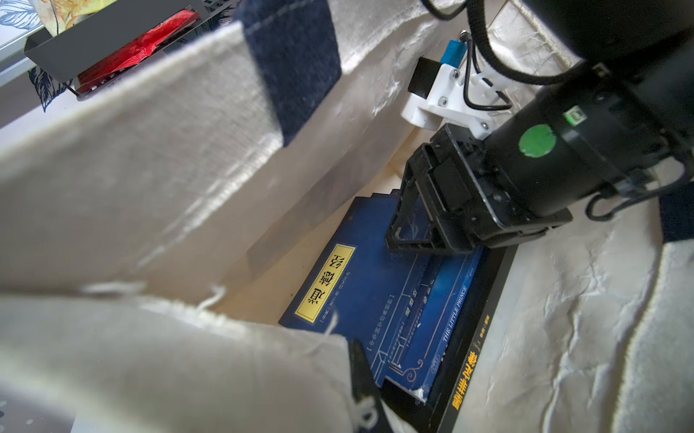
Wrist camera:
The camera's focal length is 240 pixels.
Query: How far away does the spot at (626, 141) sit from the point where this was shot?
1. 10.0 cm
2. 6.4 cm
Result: 1
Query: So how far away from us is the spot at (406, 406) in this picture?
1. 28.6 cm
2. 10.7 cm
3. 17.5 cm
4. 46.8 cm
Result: 3
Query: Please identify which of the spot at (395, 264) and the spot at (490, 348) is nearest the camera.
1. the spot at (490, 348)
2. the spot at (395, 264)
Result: 1
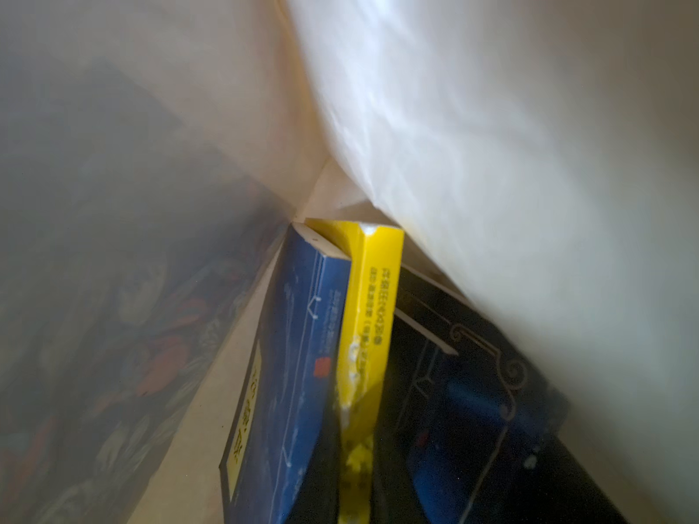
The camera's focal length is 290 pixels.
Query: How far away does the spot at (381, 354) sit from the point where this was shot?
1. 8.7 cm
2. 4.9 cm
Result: 1
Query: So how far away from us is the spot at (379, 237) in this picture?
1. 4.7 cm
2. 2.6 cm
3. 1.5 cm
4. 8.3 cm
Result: 4
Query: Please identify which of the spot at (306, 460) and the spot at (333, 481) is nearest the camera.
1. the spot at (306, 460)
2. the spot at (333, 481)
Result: 2
